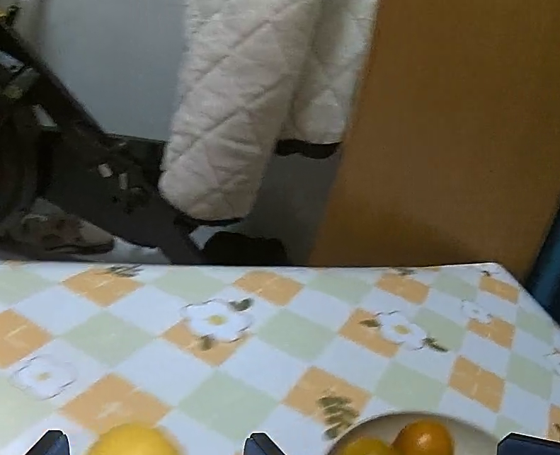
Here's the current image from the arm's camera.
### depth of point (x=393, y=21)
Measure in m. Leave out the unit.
0.61

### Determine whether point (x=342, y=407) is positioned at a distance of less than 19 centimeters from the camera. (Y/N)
N

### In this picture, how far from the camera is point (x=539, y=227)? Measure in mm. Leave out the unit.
692

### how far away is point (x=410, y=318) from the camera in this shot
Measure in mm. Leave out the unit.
514

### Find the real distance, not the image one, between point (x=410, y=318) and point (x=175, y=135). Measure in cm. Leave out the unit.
50

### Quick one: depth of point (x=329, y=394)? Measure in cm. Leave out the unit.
39

